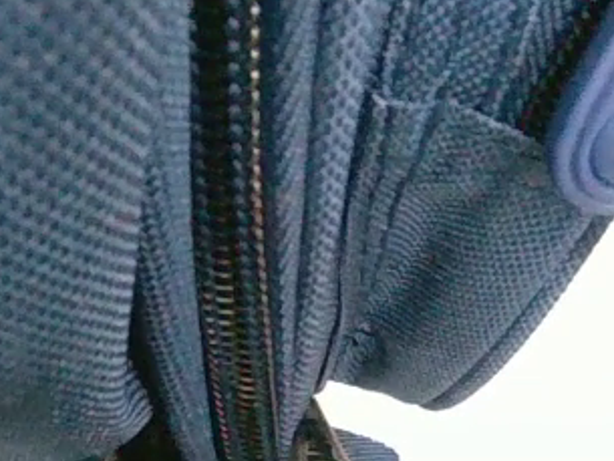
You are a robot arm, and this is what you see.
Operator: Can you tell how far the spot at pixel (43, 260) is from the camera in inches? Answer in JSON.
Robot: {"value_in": 3.1}
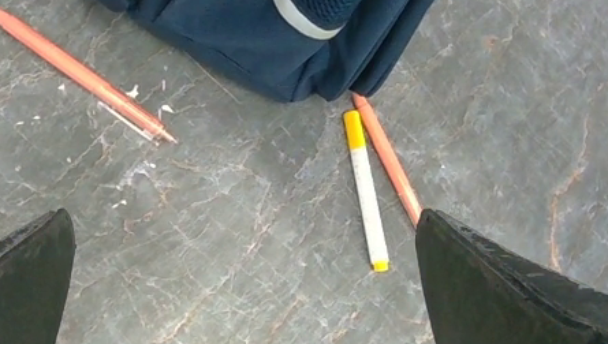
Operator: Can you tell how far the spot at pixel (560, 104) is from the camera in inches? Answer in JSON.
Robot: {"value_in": 23.6}
